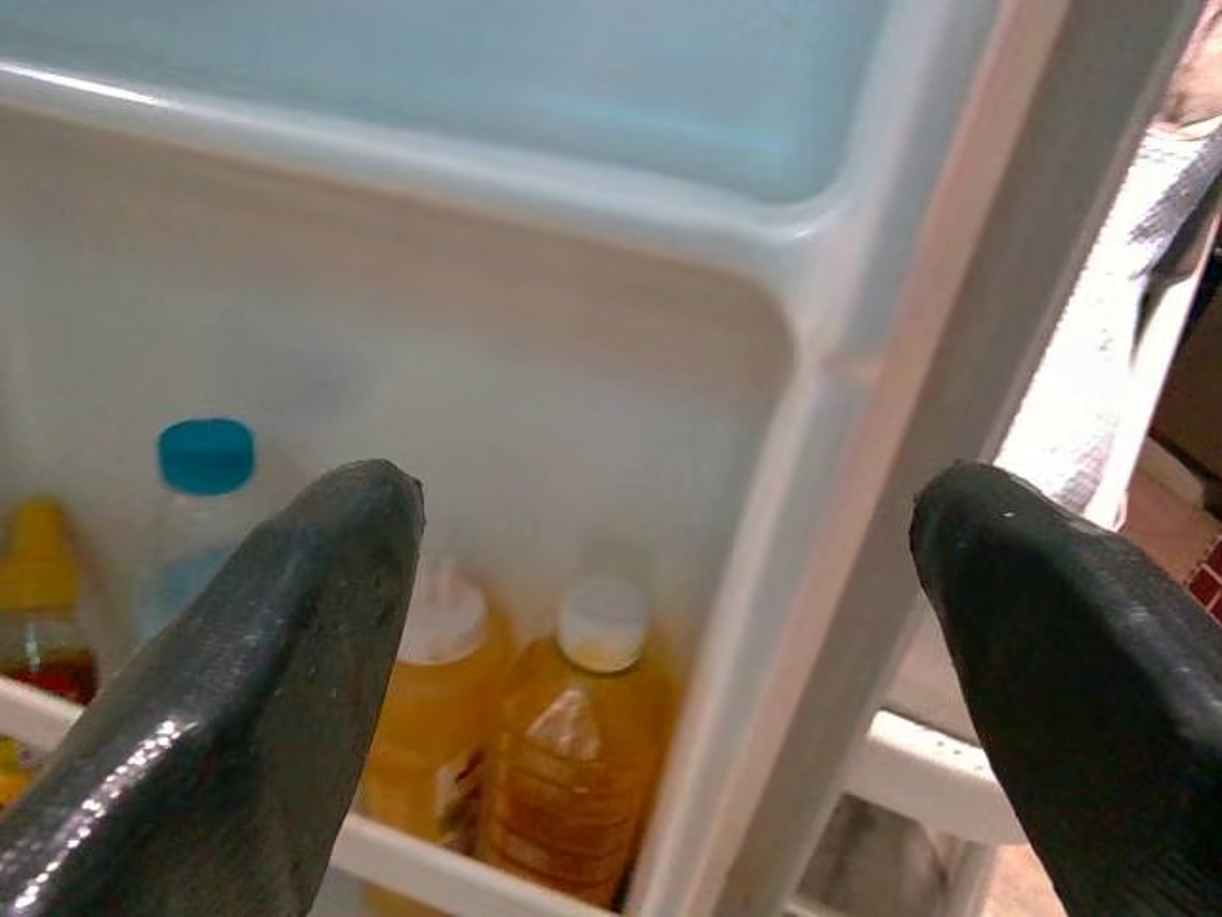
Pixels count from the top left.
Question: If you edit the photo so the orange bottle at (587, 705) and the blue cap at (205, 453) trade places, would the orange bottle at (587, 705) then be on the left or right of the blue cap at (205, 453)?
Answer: left

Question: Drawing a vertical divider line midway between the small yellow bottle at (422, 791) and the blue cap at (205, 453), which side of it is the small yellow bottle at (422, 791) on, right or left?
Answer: right

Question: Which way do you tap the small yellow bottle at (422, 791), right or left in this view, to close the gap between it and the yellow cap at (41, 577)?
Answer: left

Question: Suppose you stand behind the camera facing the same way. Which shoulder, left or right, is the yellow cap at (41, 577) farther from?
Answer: right

